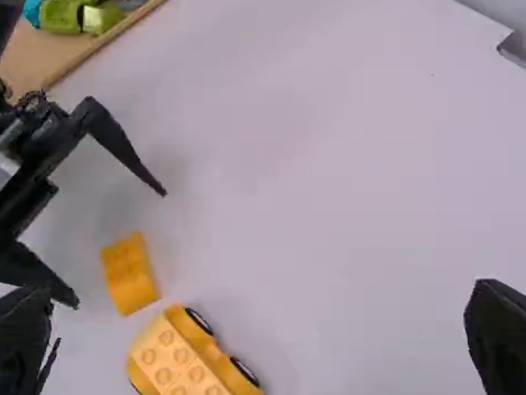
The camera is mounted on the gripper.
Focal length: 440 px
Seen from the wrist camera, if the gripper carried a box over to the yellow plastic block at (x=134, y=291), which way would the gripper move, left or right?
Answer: left
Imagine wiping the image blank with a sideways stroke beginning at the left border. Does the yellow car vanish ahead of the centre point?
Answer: yes
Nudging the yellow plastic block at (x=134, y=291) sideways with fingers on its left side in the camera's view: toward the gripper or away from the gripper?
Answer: toward the gripper
